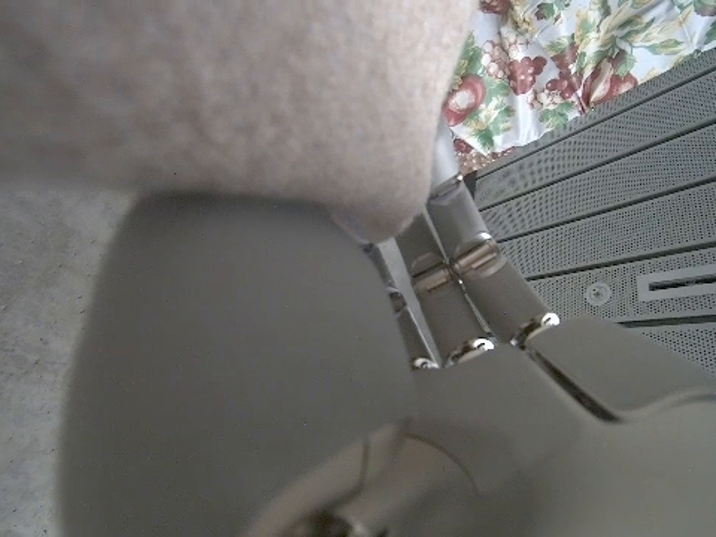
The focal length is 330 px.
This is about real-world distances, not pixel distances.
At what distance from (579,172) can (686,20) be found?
838 mm

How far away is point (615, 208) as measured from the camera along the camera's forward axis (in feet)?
3.241

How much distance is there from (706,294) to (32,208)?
1.443 metres

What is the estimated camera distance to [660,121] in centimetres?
96.8

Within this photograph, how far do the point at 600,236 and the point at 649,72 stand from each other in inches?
27.33

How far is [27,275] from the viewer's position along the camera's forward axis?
0.594m

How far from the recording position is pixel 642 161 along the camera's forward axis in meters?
0.969

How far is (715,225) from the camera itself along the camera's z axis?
785mm

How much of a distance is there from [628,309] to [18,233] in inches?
53.67

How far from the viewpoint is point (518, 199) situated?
129.6cm

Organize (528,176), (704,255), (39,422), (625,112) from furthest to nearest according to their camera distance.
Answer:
(528,176) → (625,112) → (704,255) → (39,422)

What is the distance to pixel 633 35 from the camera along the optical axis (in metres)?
0.408

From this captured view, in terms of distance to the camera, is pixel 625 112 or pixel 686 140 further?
pixel 625 112

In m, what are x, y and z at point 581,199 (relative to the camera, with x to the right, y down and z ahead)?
(0.764, -0.217, 1.086)

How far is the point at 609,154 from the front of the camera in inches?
41.66

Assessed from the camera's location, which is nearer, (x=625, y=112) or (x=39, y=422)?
(x=39, y=422)

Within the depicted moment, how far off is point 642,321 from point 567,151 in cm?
63.7

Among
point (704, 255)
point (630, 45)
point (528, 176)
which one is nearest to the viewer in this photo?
point (630, 45)

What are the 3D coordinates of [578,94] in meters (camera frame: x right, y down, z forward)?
(0.335, -0.242, 0.489)

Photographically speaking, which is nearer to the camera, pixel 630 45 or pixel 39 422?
pixel 630 45

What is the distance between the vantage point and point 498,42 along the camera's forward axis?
18.84 inches

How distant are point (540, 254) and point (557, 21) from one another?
0.853m

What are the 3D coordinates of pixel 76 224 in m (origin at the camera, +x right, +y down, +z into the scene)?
(-0.519, -0.073, 0.653)
